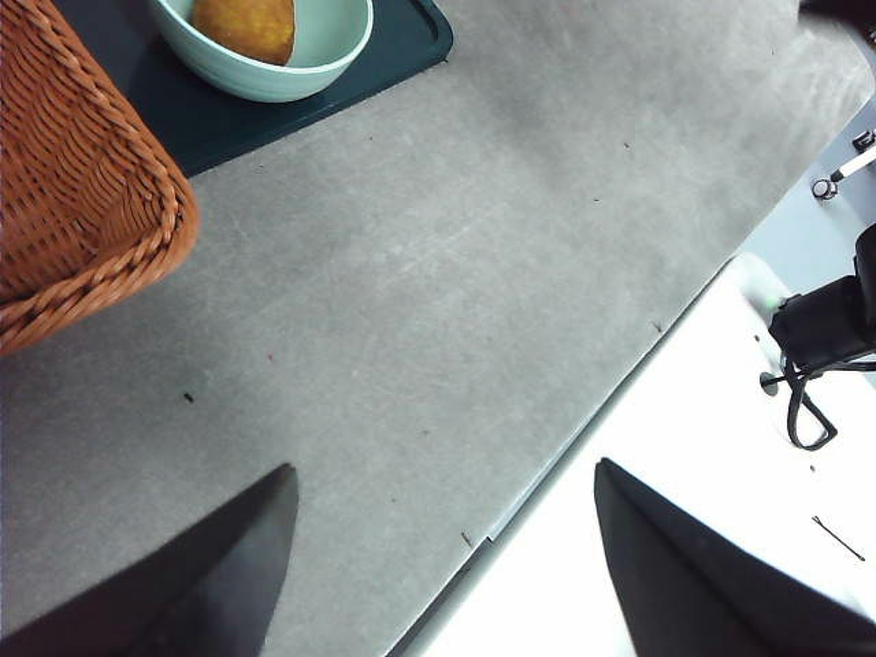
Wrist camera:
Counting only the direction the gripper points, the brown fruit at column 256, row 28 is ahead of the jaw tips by 261 millimeters.
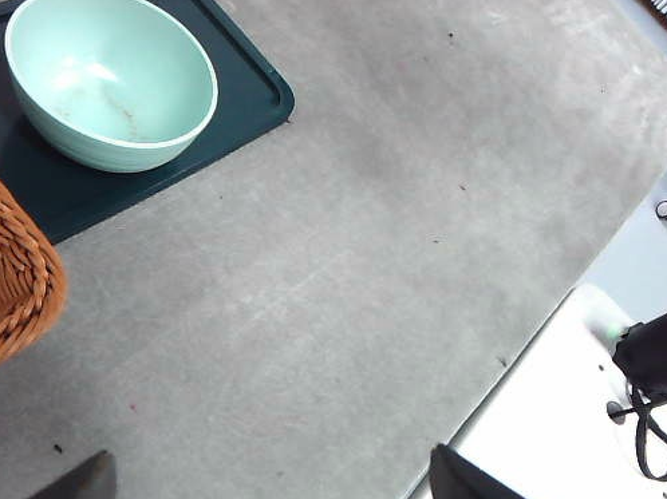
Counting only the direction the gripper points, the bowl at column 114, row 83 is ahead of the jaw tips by 339 millimeters.
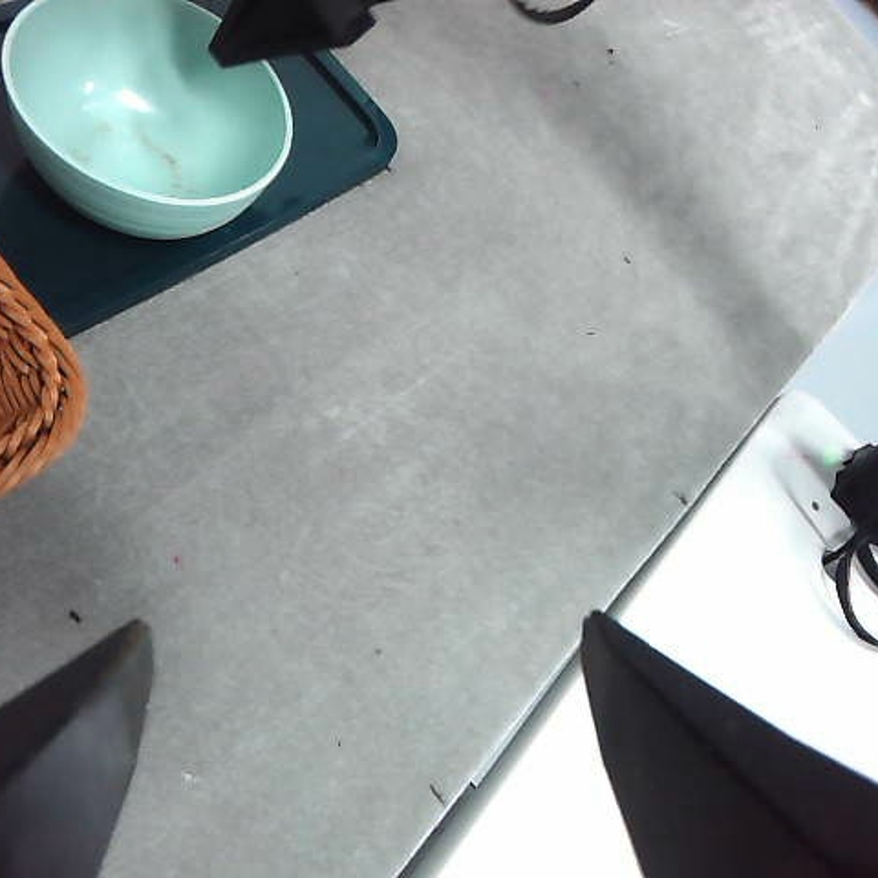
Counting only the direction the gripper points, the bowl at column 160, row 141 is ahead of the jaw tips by 334 millimeters.
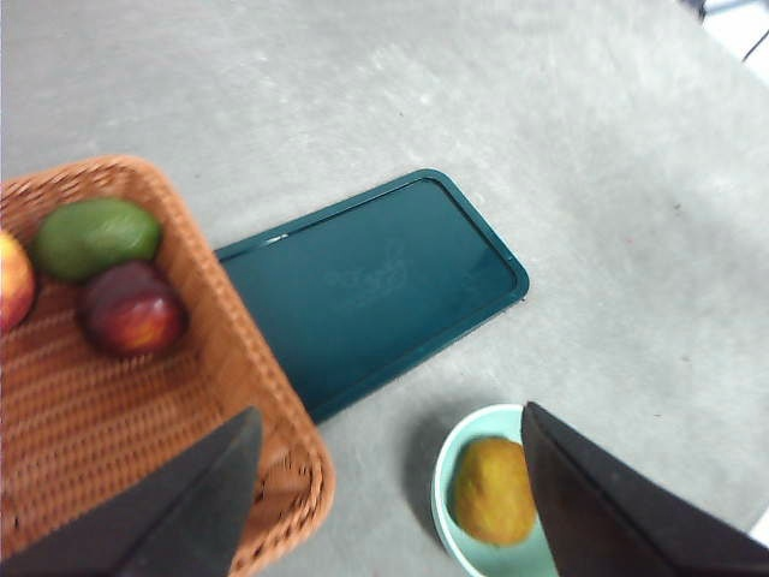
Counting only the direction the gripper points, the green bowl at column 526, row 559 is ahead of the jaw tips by 183 millimeters.
